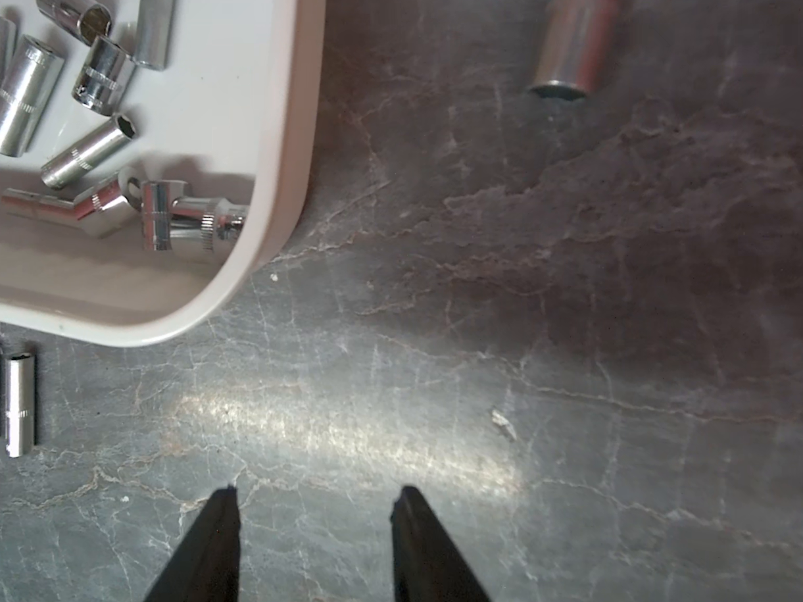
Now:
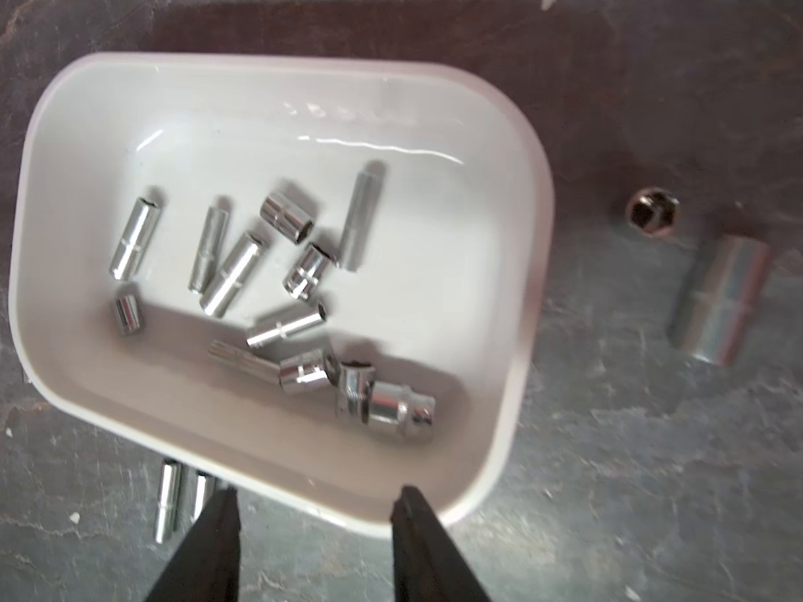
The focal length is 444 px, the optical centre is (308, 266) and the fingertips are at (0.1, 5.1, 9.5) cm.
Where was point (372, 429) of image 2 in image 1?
[183, 256]
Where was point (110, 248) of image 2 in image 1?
out of view
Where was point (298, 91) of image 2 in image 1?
out of view
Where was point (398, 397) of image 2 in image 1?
[205, 208]
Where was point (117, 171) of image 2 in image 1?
out of view
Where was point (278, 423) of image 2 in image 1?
[85, 273]
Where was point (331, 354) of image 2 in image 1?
[139, 178]
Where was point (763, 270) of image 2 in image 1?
out of view
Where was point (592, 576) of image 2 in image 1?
[454, 405]
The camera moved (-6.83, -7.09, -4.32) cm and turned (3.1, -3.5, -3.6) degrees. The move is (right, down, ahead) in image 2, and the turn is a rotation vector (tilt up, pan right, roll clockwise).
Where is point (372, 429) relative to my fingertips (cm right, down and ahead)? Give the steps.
In image 1: (183, 256)
Lens distortion: small
Without the rotation = (183, 256) rotated by (-3.1, 3.5, 3.6) degrees = (212, 273)
Parallax in x = 212 - 372 = -160 px
Pixels from centre = 212 - 308 = -96 px
Depth = (focal length * move right - pixels from centre * move ahead) / parallax = (444 * (-6.83) - (-96) * (-4.32)) / (-160) = (-3032.52 - 414.72) / (-160) = -3447.24 / (-160) = 21.5 cm
Right of the camera ≈ 3.1 cm
Down from the camera ≈ 7.4 cm
From the fingertips = (right, down, depth) - fingertips = (3.1, 7.4, 21.5) - (0.1, 5.1, 9.5) = (3.0, 2.3, 12.0) cm
Between the fingers? no
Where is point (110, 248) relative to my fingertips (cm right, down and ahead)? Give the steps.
In image 1: out of view, so can't triangulate
Estimated depth ≈ 28.9 cm
Right of the camera = (x - centre x) * depth / focal length = (110 - 308) * 28.9 / 444 = -12.9 cm
Down from the camera = (y - centre y) * depth / focal length = (248 - 266) * 28.9 / 444 = -1.2 cm
From the fingertips = (right, down, depth) - fingertips = (-12.9, -1.2, 28.9) - (0.1, 5.1, 9.5) = (-13.0, -6.3, 19.4) cm
Between the fingers? no
